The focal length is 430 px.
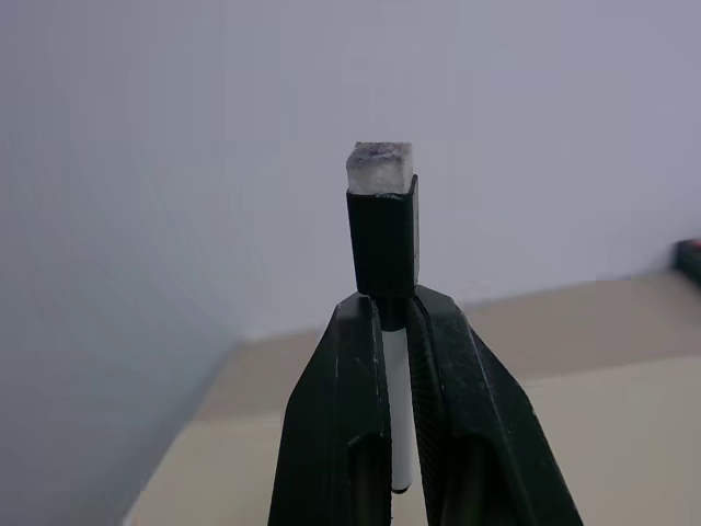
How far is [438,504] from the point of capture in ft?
0.22

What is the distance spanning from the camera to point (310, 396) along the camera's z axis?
67mm

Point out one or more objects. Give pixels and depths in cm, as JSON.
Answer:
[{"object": "marker", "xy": [383, 220], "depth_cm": 8.8}]

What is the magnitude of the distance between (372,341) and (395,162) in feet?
0.11

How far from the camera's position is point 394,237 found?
0.291ft

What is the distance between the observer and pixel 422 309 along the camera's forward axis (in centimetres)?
8.8

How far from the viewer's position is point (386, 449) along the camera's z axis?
2.40 inches

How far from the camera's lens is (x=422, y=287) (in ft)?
0.32

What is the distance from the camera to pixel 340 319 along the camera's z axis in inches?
3.46

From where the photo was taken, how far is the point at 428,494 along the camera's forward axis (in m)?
0.07

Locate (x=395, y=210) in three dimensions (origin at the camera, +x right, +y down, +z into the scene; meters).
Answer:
(0.009, -0.011, 0.086)

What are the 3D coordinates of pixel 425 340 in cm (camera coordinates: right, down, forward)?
(1.4, 1.3, 7.6)
